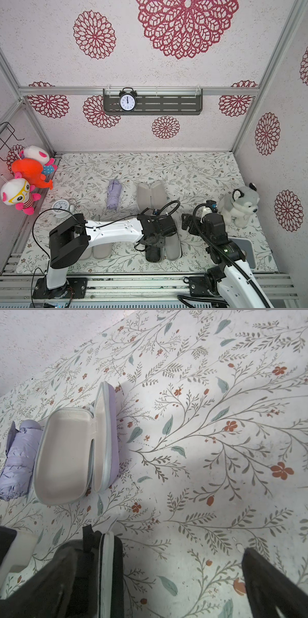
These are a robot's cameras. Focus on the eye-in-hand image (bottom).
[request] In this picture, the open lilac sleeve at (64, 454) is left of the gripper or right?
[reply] left
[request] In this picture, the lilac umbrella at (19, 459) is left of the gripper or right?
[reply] left
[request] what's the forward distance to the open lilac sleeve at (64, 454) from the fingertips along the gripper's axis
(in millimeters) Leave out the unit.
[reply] 225
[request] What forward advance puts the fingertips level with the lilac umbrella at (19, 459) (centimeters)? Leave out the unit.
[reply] 25.9
